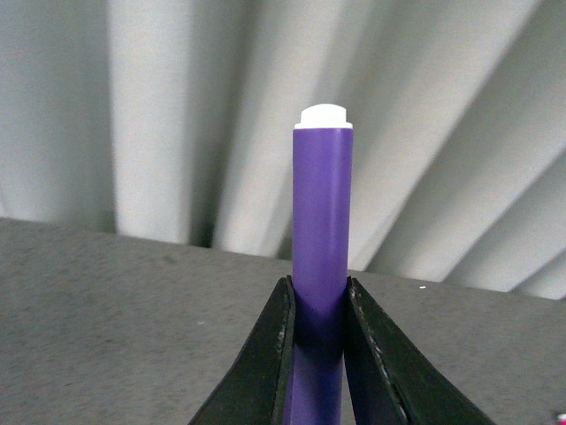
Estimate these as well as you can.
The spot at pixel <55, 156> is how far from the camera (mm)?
346 mm
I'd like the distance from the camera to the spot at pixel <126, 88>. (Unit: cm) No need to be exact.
29 cm
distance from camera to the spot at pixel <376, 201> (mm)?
384 mm
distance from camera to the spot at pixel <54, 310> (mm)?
311 mm
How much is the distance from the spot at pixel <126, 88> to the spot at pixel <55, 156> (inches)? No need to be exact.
5 in
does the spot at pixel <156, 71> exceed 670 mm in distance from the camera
no
